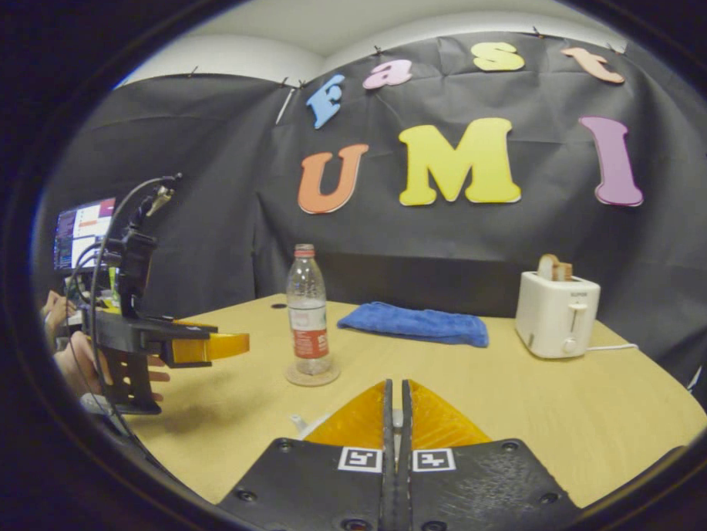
camera-to-bottle seen at 308,312 distance (cm)	34
shallower of the spot at 293,424 and the coaster seen at 312,380	spot at 293,424
the spot at 347,132 camera distance (cm)	87
